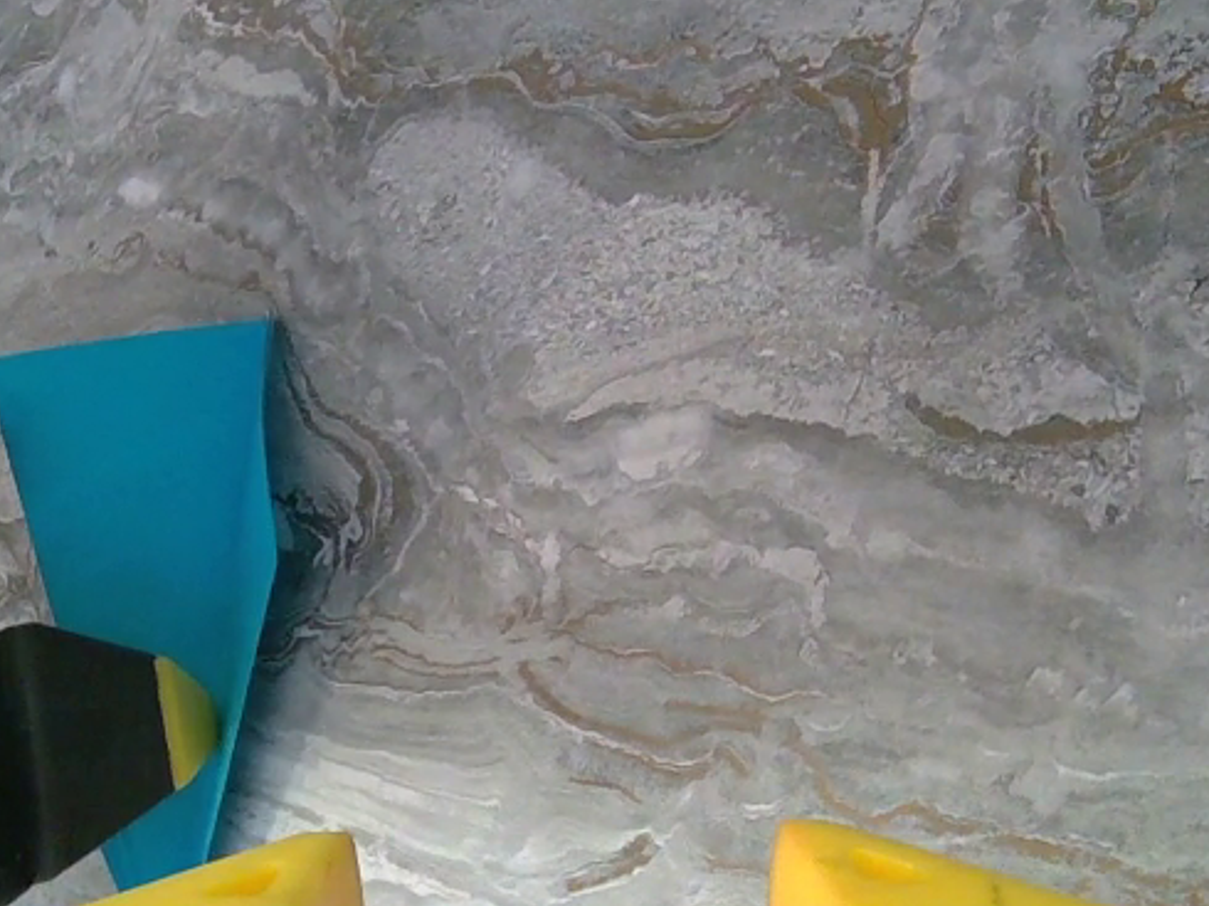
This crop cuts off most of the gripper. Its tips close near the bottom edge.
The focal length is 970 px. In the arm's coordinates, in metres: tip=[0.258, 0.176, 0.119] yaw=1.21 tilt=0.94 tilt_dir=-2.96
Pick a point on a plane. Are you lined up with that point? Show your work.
Plane: at (136, 509)
Spot straight below the gripper: (899, 845)
Gap right in the image ≈ -0.198 m
Gap up in the image ≈ 0.095 m
Image right, in the arm's axes = (cos(yaw), sin(yaw)) = (cos(1.21), sin(1.21)) = (0.353, 0.936)
Image up, in the arm's axes = (-sin(yaw), cos(yaw)) = (-0.936, 0.353)
Move = gap right × image right + gap up × image up = -0.198 × (0.353, 0.936) + 0.095 × (-0.936, 0.353) = (-0.159, -0.152) m
New position = tip + move = (0.258, 0.176) + (-0.159, -0.152) = (0.099, 0.024) m
Distance to move = √((-0.159)² + (-0.152)²) = 0.220 m
Lined up (within 0.02 m)? 0.220 ≥ 0.02, so no
